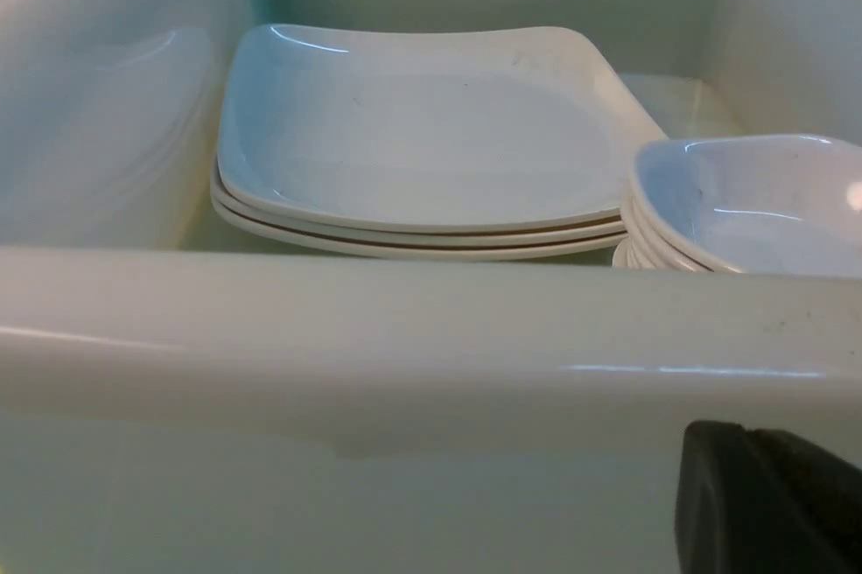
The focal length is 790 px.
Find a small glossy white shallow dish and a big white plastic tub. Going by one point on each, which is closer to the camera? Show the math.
Small glossy white shallow dish: pixel (399, 133), depth ~ 44.8 cm
Big white plastic tub: pixel (259, 409), depth ~ 12.9 cm
Depths: 12.9 < 44.8
Answer: big white plastic tub
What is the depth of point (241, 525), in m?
0.169
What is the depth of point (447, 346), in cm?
12.4
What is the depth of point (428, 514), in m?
0.155
